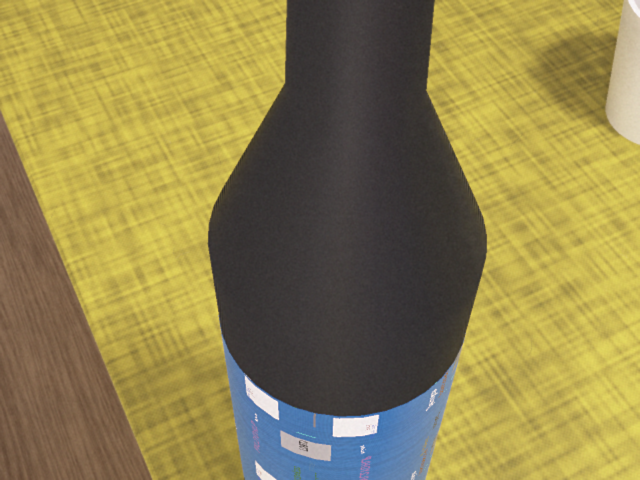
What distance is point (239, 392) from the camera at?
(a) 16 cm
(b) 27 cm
b
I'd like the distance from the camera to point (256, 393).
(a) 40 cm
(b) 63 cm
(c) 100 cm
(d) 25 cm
d
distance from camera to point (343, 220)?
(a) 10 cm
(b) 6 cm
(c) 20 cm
c
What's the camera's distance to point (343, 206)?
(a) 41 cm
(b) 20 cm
b
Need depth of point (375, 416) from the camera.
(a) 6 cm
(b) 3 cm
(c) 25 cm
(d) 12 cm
c
